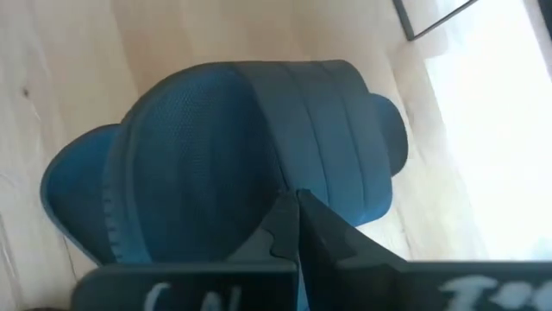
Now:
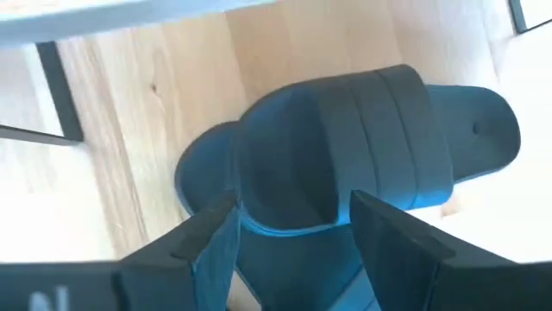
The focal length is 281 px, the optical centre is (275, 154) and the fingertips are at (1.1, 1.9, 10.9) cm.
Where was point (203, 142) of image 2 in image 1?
[82, 144]
